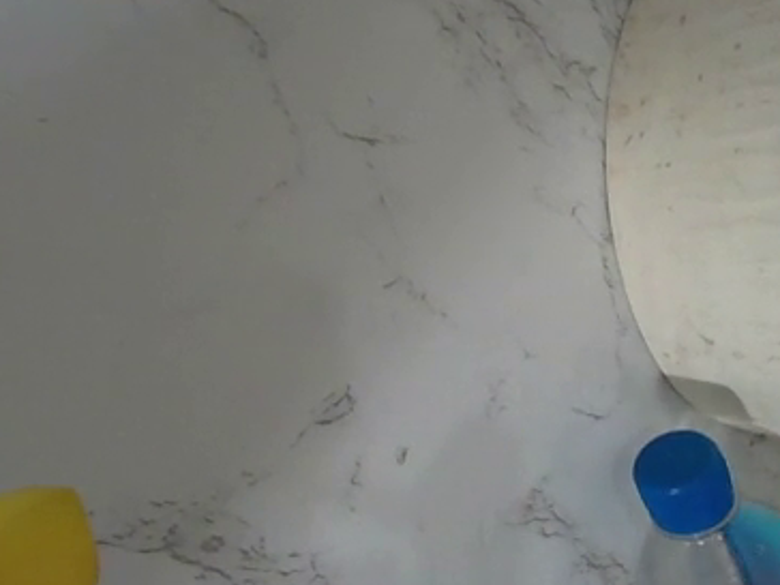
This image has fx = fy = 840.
Input: Turning the image 90 degrees clockwise, in which half would the blue cap at 680,472 land, top or bottom?
(A) bottom
(B) top
Output: A
Input: Would the blue cap at 680,472 have to move leftward in the picture to reach its centre?
(A) no
(B) yes
Output: B
